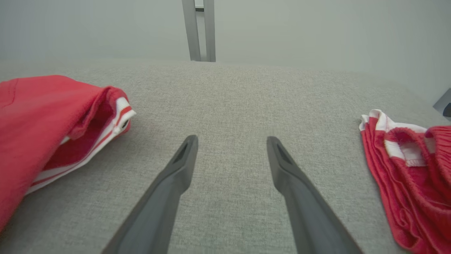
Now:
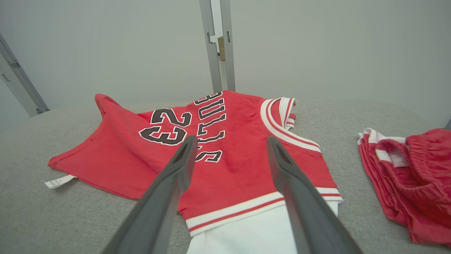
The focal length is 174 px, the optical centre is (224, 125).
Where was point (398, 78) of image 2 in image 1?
[396, 54]
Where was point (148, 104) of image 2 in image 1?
[95, 59]
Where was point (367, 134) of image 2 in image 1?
[374, 118]
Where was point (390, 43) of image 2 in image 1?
[397, 10]
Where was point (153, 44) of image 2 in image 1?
out of view
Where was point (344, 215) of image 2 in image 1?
hidden
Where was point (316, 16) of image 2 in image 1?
out of view
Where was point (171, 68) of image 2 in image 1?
[136, 16]
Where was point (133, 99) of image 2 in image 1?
[91, 53]
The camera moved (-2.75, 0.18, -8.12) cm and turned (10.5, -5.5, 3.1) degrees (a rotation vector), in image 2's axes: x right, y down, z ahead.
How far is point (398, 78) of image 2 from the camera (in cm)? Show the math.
Same point in image 1: (396, 54)
Lens distortion: too large to triangulate
Depth ≈ 61.3 cm
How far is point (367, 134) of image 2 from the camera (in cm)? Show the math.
Same point in image 1: (374, 118)
Lens distortion: small
With the camera's turn undone = (374, 118) rotated by (-10.5, 5.5, -3.1) degrees = (407, 141)
Disparity in x = 407 - 367 = 40 px
Pixels from centre = 407 - 224 = 183 px
Depth = (focal length × move right - pixels from centre × move ahead) / disparity = (174 × (-2.75) - 183 × (-8.12)) / 40 = (-478.5 - (-1485.96)) / 40 = 1007.46 / 40 = 25.2 cm
